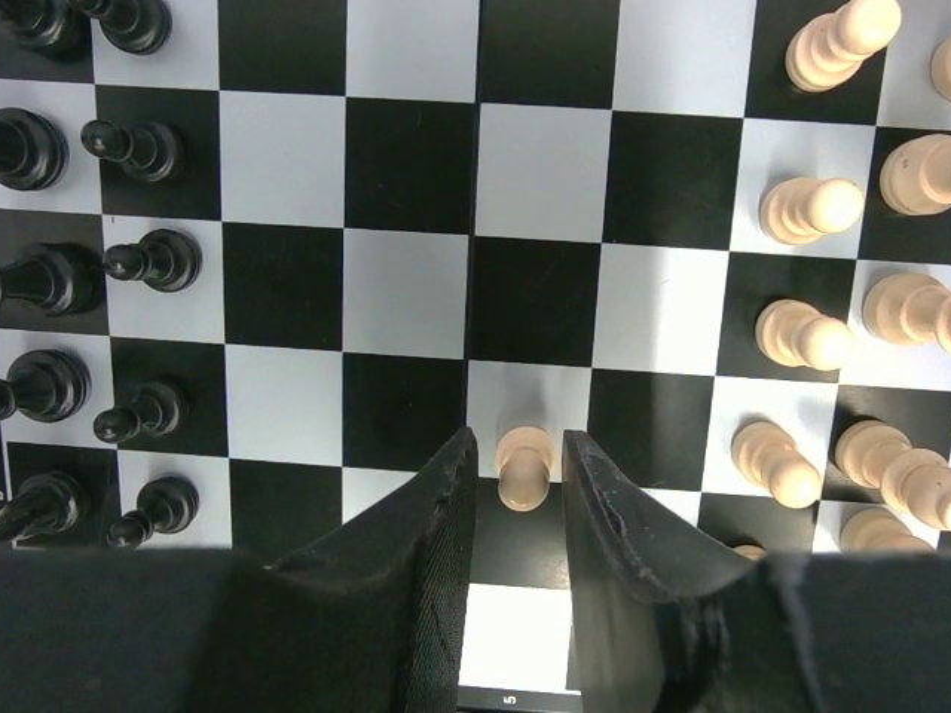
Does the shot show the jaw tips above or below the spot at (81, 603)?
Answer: above
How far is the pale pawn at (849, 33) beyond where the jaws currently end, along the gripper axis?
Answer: 0.05 meters
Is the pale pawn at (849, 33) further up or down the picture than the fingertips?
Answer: up
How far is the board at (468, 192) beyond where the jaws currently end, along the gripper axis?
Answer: 0.05 meters
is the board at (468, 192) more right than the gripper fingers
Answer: no
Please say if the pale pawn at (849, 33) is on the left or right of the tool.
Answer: right
